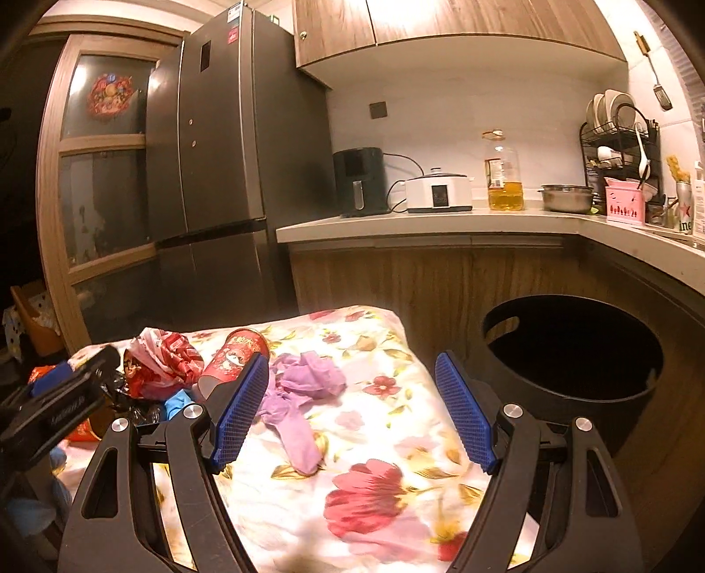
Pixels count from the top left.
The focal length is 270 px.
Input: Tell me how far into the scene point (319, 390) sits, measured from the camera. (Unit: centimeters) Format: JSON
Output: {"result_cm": 28.6}
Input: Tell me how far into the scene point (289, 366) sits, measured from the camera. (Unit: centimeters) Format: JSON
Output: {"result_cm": 31.2}
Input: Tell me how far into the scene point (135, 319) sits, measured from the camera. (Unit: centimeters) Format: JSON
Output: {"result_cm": 106.9}
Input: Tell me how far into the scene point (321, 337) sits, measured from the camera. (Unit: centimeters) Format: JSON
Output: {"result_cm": 46.5}
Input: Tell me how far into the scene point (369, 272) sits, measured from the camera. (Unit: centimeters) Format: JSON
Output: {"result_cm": 88.0}
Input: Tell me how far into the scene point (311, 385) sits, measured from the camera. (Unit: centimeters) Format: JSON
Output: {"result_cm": 28.5}
